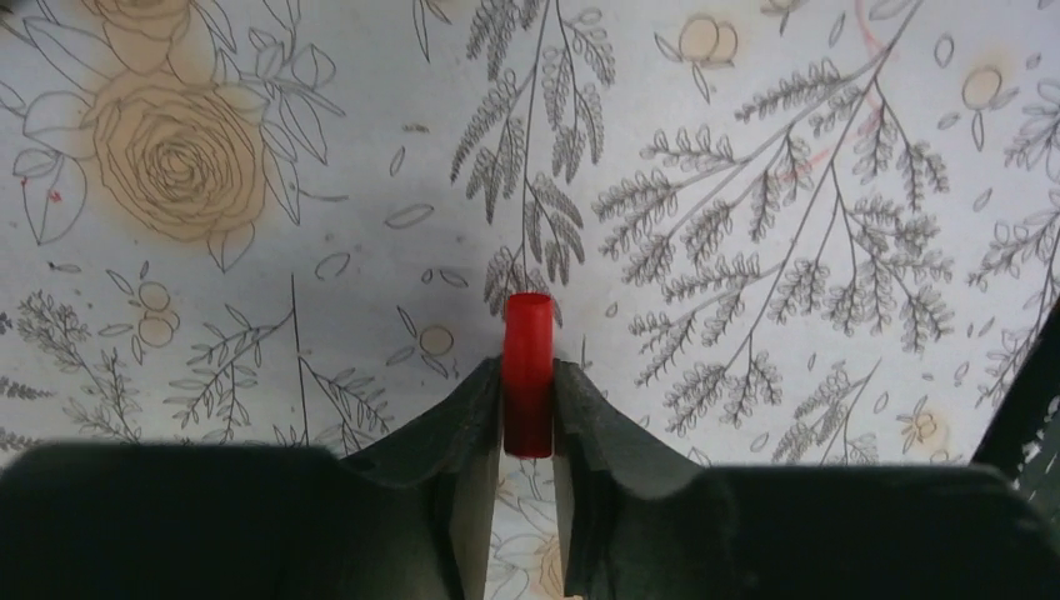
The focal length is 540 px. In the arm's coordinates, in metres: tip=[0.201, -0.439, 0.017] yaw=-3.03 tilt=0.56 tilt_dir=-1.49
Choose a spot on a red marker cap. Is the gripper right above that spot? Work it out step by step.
Red marker cap: at (528, 331)
Going straight down, the gripper lands at: (524, 373)
Gap right in the image: about 0.000 m
Gap up in the image: about 0.018 m
Image right, in the arm's axes = (cos(yaw), sin(yaw)) = (cos(-3.03), sin(-3.03)) = (-0.994, -0.111)
Image up, in the arm's axes = (-sin(yaw), cos(yaw)) = (0.111, -0.994)
Move = gap right * image right + gap up * image up = 0.000 * (-0.994, -0.111) + 0.018 * (0.111, -0.994) = (0.002, -0.018) m
Goal = tip + move = (0.201, -0.439) + (0.002, -0.018) = (0.203, -0.457) m
Distance to move = sqrt(0.002^2 + (-0.018)^2) = 0.018 m
Lined up (within 0.02 m)? 0.018 < 0.02, so yes
